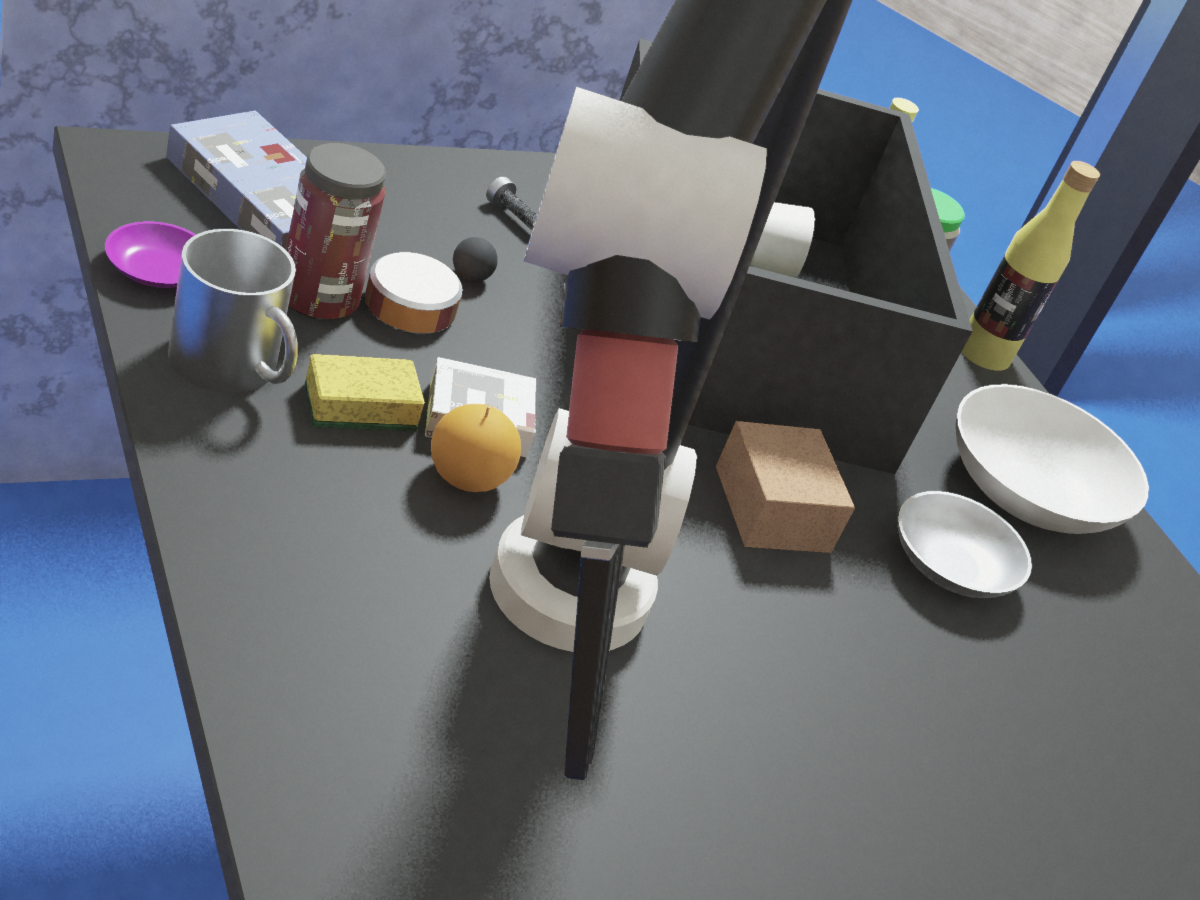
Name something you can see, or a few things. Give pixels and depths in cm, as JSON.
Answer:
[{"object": "jar", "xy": [334, 229], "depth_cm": 133.0}, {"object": "bowl", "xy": [1048, 460], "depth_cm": 154.7}]

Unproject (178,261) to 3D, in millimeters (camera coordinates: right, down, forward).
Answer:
(-373, -167, 1395)

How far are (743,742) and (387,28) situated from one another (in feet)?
3.688

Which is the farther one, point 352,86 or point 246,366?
point 352,86

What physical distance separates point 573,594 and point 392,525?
15.9 centimetres

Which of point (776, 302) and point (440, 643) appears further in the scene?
point (776, 302)

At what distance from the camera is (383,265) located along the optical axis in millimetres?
1425

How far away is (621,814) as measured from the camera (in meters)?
1.077

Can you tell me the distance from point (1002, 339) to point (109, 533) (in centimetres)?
125.1

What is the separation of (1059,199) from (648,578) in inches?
25.22

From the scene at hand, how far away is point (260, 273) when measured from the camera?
51.57 inches

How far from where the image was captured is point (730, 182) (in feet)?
2.628

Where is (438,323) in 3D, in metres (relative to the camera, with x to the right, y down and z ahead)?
(-0.145, -0.114, 1.418)

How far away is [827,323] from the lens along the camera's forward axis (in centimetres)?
136.2

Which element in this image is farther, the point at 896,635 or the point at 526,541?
the point at 896,635

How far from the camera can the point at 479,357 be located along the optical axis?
55.97 inches

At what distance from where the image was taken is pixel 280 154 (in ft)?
4.961

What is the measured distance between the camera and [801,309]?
1.353 m
